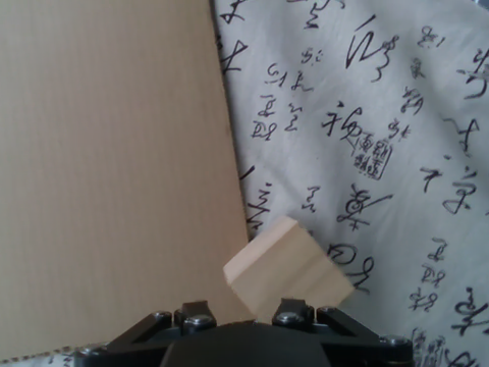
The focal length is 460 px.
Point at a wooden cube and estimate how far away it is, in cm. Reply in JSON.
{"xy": [288, 267], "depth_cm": 29.5}
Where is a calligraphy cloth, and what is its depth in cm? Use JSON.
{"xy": [413, 153], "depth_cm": 35.3}
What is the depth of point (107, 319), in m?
0.35
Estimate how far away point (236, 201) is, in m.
0.35
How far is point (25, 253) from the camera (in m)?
0.34
